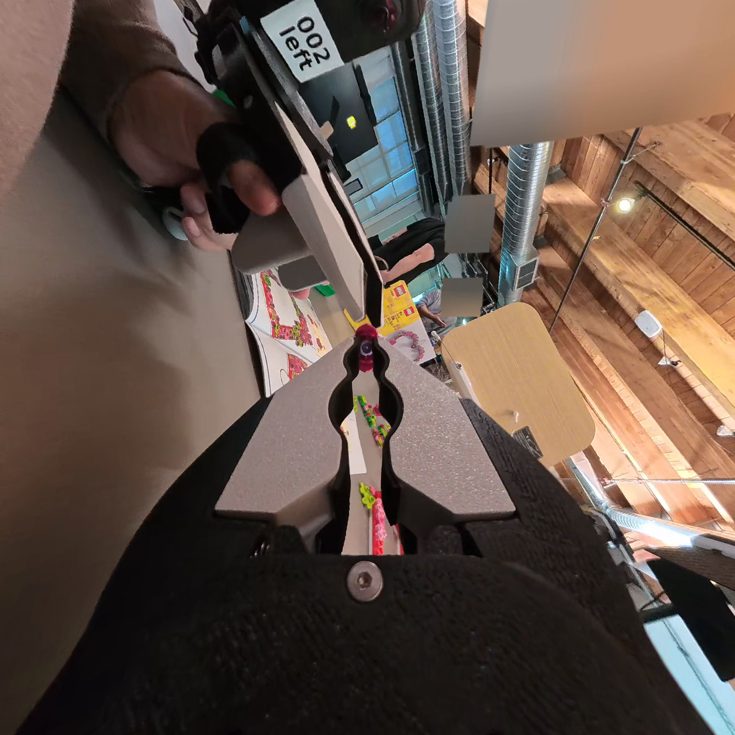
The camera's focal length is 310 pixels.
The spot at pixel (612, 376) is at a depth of 493.2 centimetres.
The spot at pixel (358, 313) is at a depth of 14.4 centimetres.
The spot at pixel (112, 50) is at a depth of 15.5 centimetres.
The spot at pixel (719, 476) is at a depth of 340.2 centimetres.
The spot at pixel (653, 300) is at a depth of 309.5 centimetres.
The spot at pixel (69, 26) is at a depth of 10.7 centimetres.
